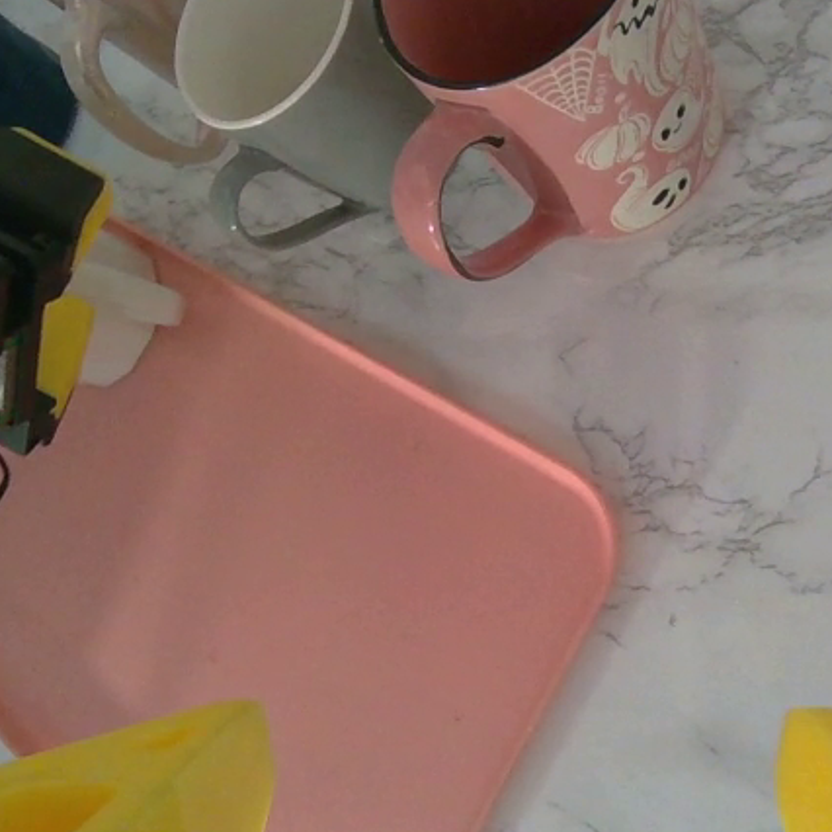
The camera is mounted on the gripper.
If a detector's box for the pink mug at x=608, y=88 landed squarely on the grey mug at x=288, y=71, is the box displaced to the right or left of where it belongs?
left
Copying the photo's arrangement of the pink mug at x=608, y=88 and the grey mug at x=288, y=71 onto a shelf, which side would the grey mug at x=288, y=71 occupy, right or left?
left
